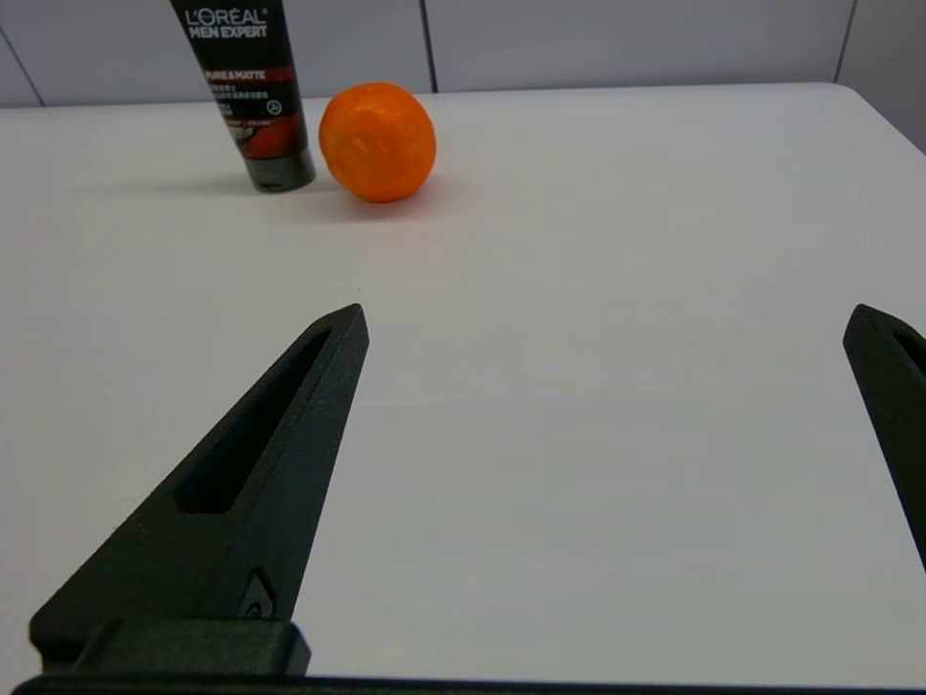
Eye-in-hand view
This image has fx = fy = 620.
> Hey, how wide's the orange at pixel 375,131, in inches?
My estimate is 2.9 inches.
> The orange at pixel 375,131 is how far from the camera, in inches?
The camera is 15.2 inches from the orange at pixel 375,131.
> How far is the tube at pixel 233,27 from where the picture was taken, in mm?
About 386 millimeters.
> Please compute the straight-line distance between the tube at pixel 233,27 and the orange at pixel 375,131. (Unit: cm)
That's roughly 11.1 centimeters.
